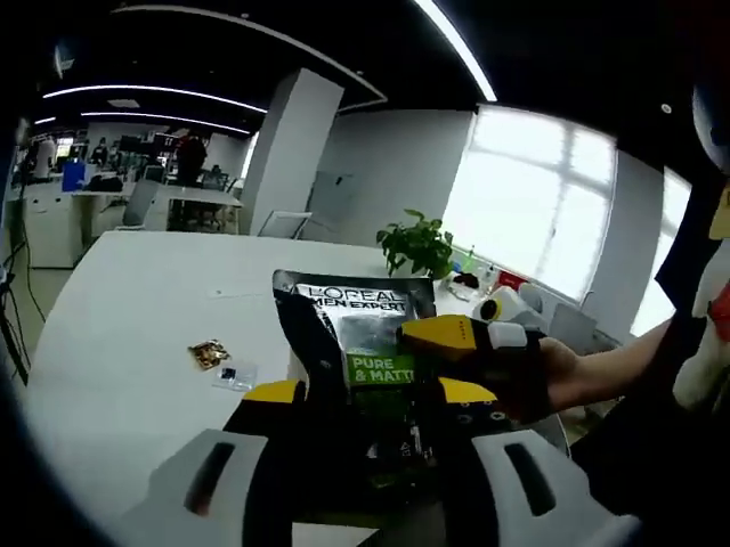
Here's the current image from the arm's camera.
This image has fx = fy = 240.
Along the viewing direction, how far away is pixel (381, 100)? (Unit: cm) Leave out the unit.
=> 298.2
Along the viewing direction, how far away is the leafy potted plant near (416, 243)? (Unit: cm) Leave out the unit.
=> 104.0
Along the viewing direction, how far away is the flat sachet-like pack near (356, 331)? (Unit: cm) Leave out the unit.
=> 12.6
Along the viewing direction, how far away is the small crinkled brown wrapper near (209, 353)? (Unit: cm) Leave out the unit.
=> 33.3
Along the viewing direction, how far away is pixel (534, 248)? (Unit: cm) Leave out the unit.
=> 200.0
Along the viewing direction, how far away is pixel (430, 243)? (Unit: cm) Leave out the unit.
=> 105.8
